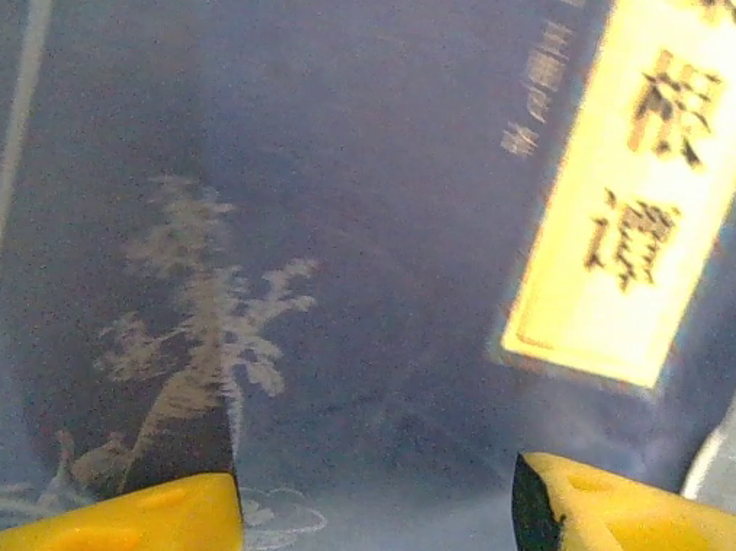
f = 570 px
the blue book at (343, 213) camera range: 3 inches
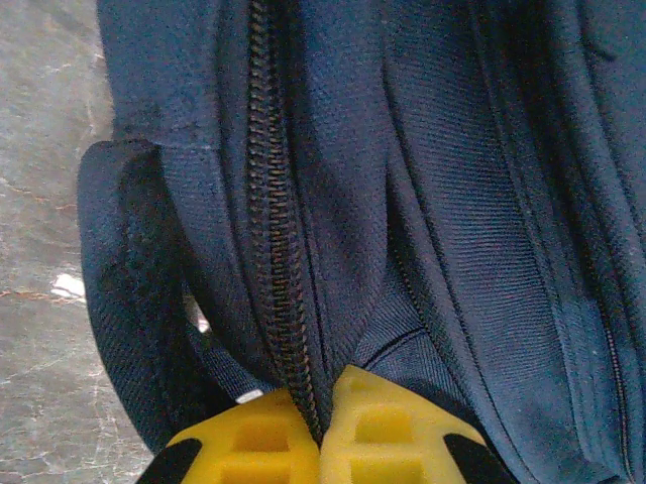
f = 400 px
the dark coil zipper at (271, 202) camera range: 3 inches
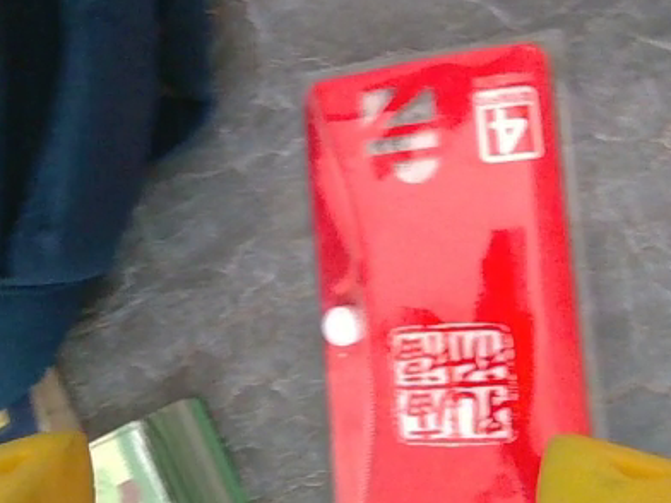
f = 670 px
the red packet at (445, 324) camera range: 8 inches
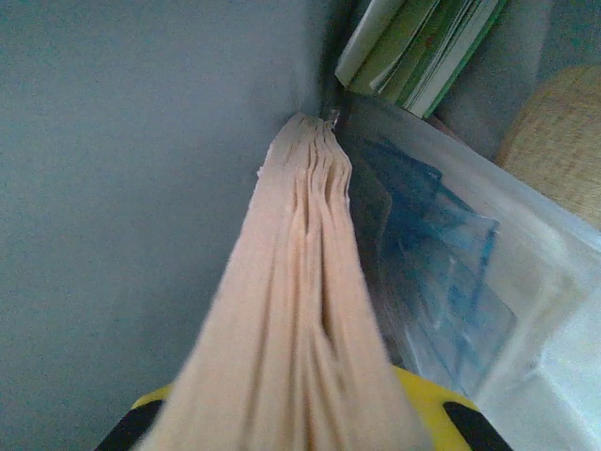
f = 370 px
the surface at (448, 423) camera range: 2 inches
